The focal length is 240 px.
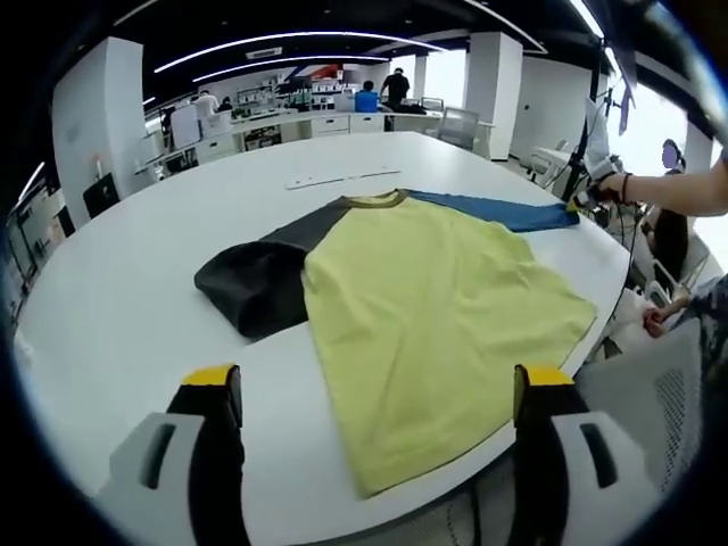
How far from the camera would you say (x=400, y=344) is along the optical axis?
22.0 centimetres

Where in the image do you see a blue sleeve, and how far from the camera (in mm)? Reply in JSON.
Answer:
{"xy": [495, 212], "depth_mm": 444}

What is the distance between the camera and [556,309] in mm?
249

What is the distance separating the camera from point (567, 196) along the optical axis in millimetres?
734

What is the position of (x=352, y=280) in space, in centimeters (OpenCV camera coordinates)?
(-2.7, 1.4, 28.4)

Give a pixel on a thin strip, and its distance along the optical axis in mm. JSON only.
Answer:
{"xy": [341, 178], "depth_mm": 554}

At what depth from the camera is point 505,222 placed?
41.1 centimetres

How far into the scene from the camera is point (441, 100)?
3.822 meters

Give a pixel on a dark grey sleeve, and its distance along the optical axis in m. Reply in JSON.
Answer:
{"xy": [256, 284], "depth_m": 0.251}

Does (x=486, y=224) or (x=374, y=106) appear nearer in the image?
(x=486, y=224)

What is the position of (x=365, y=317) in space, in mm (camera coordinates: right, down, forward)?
(-9, 51, 244)

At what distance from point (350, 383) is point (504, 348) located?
0.515ft

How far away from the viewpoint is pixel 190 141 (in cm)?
148.3

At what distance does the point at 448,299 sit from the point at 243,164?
813 millimetres

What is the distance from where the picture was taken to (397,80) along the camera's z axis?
374.2 cm

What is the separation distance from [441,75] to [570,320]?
634.8 cm

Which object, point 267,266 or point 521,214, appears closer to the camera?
point 267,266

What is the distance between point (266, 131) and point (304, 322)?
16.354 feet

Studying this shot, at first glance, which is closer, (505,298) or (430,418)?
(430,418)

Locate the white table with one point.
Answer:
(125, 307)

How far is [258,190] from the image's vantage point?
1.675ft
